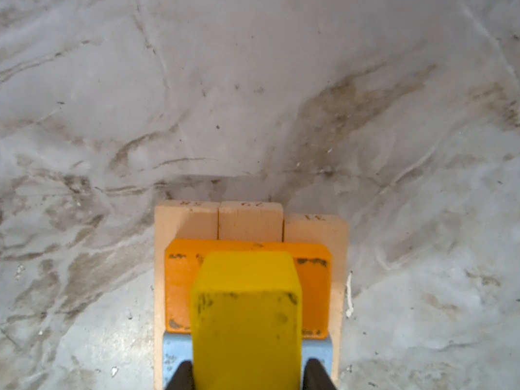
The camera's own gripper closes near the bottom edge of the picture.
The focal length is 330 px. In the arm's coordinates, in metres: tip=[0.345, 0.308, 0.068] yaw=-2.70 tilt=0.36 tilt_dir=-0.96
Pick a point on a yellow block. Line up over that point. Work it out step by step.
Yellow block: at (248, 346)
Going straight down, the gripper lands at: (245, 381)
Error right in the picture ~ 0.001 m
Error up in the picture ~ 0.017 m
Picture right, in the arm's axes = (cos(yaw), sin(yaw)) = (cos(-2.70), sin(-2.70)) = (-0.904, -0.427)
Picture up, in the arm's axes = (-sin(yaw), cos(yaw)) = (0.427, -0.904)
Move = error right * picture right + error up * picture up = 0.001 * (-0.904, -0.427) + 0.017 * (0.427, -0.904) = (0.006, -0.016) m
Target = tip + move = (0.345, 0.308) + (0.006, -0.016) = (0.351, 0.292) m
Distance to move = sqrt(0.006**2 + (-0.016)**2) = 0.017 m
Lined up already (within 0.02 m)? 0.017 < 0.02, so yes
